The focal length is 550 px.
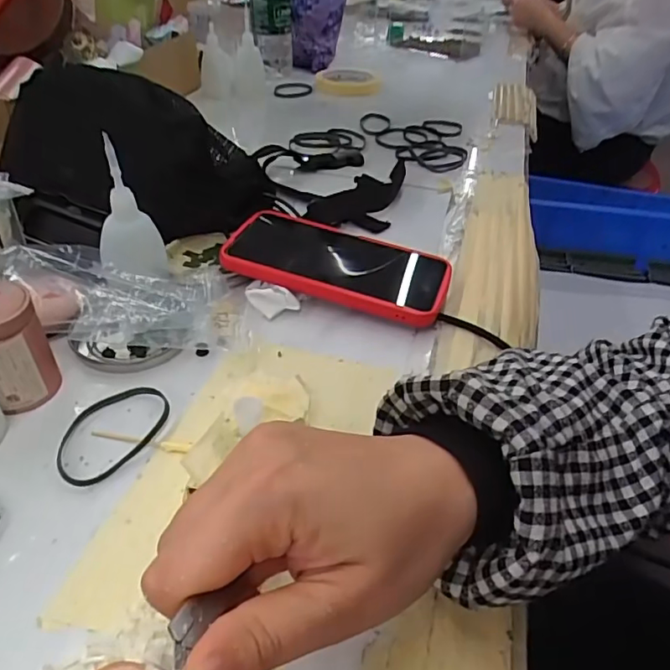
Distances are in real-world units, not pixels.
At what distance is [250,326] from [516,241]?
0.255 metres

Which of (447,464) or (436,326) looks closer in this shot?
(447,464)

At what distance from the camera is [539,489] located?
0.654ft

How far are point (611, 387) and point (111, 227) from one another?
0.325 metres

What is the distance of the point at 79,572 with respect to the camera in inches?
9.81

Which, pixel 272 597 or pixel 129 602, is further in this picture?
pixel 129 602

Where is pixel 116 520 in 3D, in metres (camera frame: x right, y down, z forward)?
(-0.108, 0.092, 0.270)

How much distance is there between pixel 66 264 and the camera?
347 millimetres

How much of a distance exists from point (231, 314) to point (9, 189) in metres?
0.172

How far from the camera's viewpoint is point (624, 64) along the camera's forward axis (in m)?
1.056

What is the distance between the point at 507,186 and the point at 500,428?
439 mm

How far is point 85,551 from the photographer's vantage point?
0.257m

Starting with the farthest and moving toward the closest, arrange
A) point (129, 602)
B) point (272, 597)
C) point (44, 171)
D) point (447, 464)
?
point (44, 171), point (129, 602), point (447, 464), point (272, 597)

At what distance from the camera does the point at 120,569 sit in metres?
0.250

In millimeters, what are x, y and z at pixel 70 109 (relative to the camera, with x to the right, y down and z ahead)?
(-209, -178, 433)

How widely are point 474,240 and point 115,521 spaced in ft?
1.192

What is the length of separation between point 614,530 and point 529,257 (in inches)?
10.83

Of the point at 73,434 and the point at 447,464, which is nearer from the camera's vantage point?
the point at 447,464

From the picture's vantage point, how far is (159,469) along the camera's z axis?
0.962 feet

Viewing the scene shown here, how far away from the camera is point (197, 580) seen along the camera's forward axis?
6.28 inches

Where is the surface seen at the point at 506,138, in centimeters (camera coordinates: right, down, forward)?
(21.9, -25.2, 70.1)

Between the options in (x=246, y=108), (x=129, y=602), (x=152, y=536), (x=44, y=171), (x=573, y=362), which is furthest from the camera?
(x=246, y=108)

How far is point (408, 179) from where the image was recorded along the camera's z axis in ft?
1.890
